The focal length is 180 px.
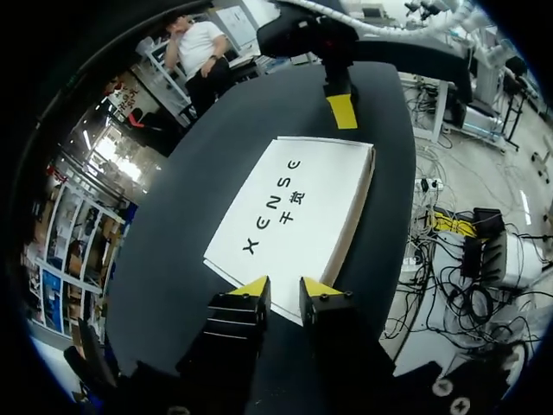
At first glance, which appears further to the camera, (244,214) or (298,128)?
(298,128)

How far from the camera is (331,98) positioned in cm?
14.9

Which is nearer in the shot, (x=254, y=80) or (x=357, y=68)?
(x=357, y=68)

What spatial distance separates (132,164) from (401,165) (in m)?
4.441

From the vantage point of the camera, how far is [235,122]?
1.440 feet

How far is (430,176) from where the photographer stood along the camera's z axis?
0.876 meters

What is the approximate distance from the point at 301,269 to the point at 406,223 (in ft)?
0.423

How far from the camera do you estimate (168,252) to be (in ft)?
1.017

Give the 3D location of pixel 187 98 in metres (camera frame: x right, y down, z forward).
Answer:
(-1.521, -1.808, 2.144)

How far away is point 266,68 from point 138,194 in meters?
2.996

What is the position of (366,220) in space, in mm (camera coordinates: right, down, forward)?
(95, 7, 195)

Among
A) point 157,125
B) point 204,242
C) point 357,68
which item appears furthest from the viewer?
point 157,125

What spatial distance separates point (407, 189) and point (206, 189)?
13.57 inches

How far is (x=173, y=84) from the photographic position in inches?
70.34

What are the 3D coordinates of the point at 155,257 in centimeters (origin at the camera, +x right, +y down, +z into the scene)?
(-28.5, 9.6, 32.2)

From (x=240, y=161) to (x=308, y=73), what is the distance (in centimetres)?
40.0

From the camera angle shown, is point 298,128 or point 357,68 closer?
point 298,128

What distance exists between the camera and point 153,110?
81.26 inches

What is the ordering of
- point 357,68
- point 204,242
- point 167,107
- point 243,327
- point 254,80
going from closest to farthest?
point 243,327, point 204,242, point 357,68, point 254,80, point 167,107

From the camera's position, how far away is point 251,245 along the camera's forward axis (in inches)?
7.65

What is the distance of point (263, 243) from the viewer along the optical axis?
0.619 feet

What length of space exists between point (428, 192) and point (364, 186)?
39.20 inches

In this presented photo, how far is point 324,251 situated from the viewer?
16.0 centimetres
